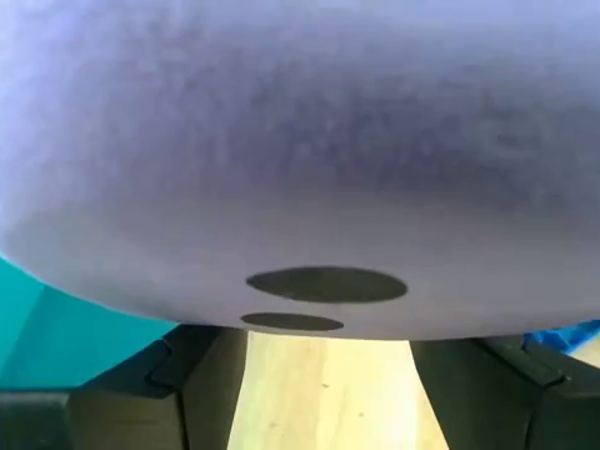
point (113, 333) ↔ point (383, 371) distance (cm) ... 15.3
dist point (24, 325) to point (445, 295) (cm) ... 24.9
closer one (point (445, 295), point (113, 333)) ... point (445, 295)
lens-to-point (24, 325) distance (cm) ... 22.3
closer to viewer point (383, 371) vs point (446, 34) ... point (446, 34)
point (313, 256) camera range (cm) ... 4.9
